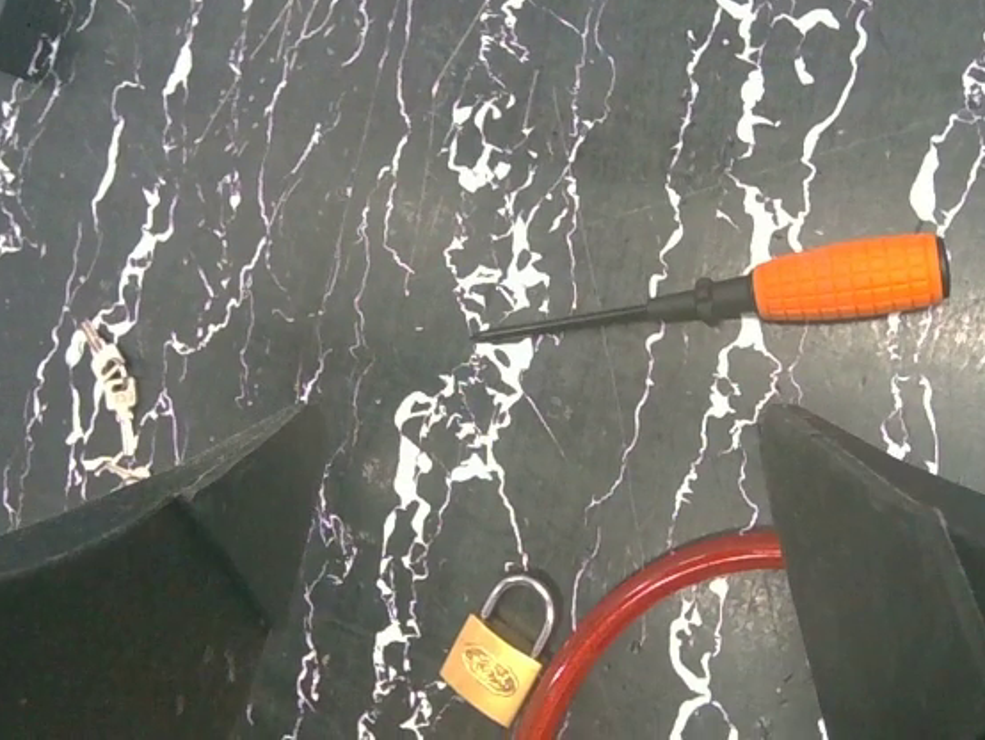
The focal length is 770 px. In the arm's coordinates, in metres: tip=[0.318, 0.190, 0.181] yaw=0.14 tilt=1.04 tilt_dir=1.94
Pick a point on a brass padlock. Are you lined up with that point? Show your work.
Brass padlock: pixel (491, 669)
Where the gripper would land if lowered straight down: (684, 413)
Error right in the picture ≈ -0.081 m
Error up in the picture ≈ -0.102 m
Picture right, in the arm's axes = (cos(yaw), sin(yaw)) = (cos(0.14), sin(0.14)) = (0.990, 0.140)
Picture up, in the arm's axes = (-sin(yaw), cos(yaw)) = (-0.140, 0.990)
Move = error right * picture right + error up * picture up = -0.081 * (0.990, 0.140) + (-0.102) * (-0.140, 0.990) = (-0.066, -0.112) m
New position = tip + move = (0.318, 0.190) + (-0.066, -0.112) = (0.252, 0.078) m
Distance to move = sqrt((-0.066)^2 + (-0.112)^2) = 0.130 m
Lined up (within 0.02 m)? 0.130 >= 0.02, so no
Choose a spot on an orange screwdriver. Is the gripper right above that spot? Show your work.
Orange screwdriver: pixel (863, 278)
Where the gripper would land if lowered straight down: (684, 413)
Error right in the picture ≈ 0.068 m
Error up in the picture ≈ 0.045 m
Picture right, in the arm's axes = (cos(yaw), sin(yaw)) = (cos(0.14), sin(0.14)) = (0.990, 0.140)
Picture up, in the arm's axes = (-sin(yaw), cos(yaw)) = (-0.140, 0.990)
Move = error right * picture right + error up * picture up = 0.068 * (0.990, 0.140) + 0.045 * (-0.140, 0.990) = (0.061, 0.054) m
New position = tip + move = (0.318, 0.190) + (0.061, 0.054) = (0.379, 0.244) m
Distance to move = sqrt(0.061^2 + 0.054^2) = 0.081 m
Lined up (within 0.02 m)? 0.081 >= 0.02, so no
